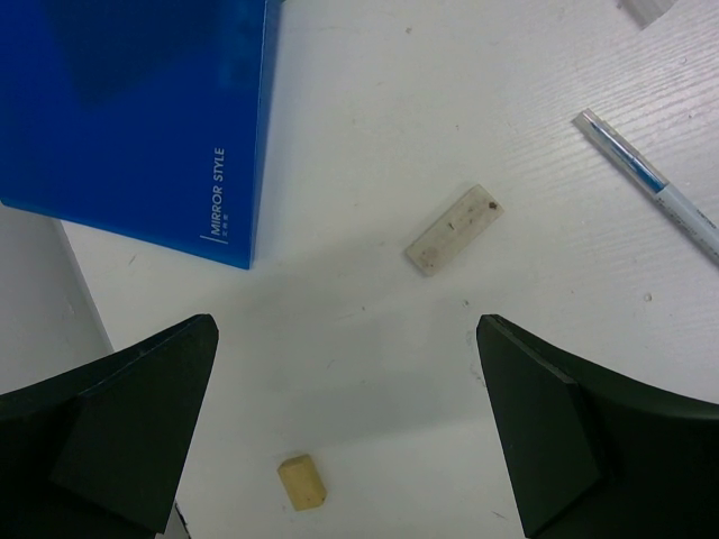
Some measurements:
**Question:** Measure longest side of the small tan block at 306,489.
**Answer:** Approx. 3.6 cm.

**Question:** Grasp planning: width of the small tan block at 306,489?
**Answer:** Approx. 2.3 cm.

**Question:** If I'm looking through this camera, how far away is the small tan block at 306,489?
**Answer:** Approx. 29.1 cm.

**Question:** If you measured straight from the pen at 620,152 to the small tan block at 306,489 with a ruler, what would you get?
**Answer:** Approx. 27.2 cm.

